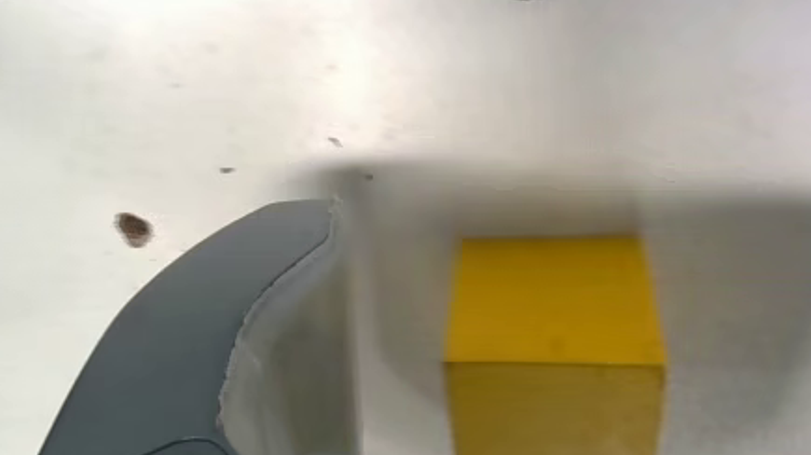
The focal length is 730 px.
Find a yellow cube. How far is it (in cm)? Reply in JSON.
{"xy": [556, 360], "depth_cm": 13.3}
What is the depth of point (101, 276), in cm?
19.9
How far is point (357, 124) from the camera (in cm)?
15.5
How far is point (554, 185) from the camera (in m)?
0.15
